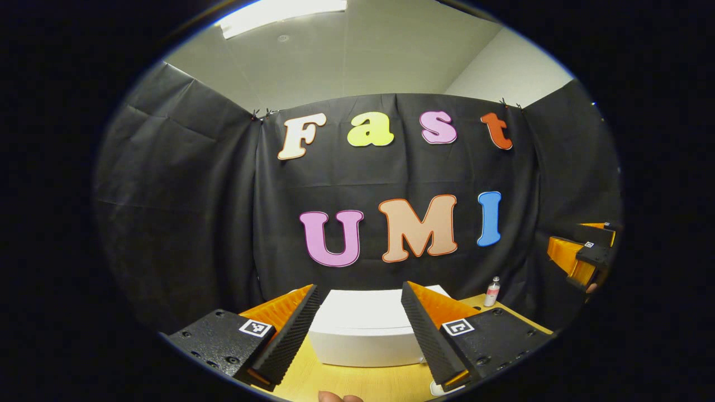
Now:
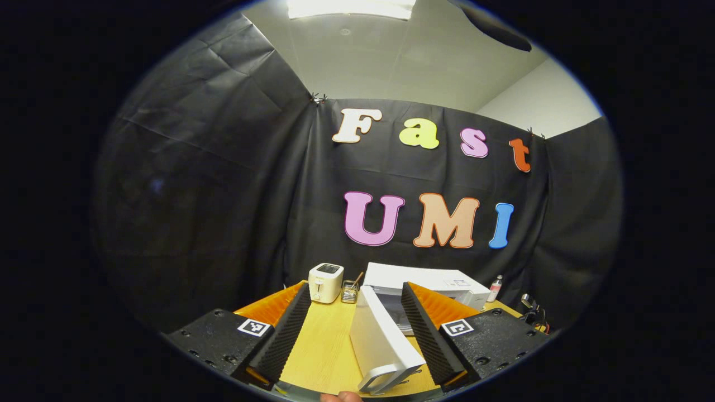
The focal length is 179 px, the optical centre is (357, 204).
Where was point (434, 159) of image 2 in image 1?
[391, 157]
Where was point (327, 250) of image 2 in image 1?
[299, 275]
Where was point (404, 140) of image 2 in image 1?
[353, 142]
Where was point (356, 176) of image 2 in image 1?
[307, 194]
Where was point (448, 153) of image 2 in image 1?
[408, 147]
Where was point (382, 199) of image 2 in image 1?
[338, 215]
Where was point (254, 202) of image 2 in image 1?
[211, 242]
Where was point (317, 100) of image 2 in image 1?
[260, 117]
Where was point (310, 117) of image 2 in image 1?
[255, 137]
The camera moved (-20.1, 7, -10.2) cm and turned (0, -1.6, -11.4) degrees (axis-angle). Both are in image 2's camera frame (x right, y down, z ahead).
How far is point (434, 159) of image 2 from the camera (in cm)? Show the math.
Same point in image 1: (391, 157)
Lens distortion: too large to triangulate
Estimated depth ≈ 90.6 cm
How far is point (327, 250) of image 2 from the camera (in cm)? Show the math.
Same point in image 1: (299, 275)
Lens distortion: too large to triangulate
Estimated depth ≈ 92.2 cm
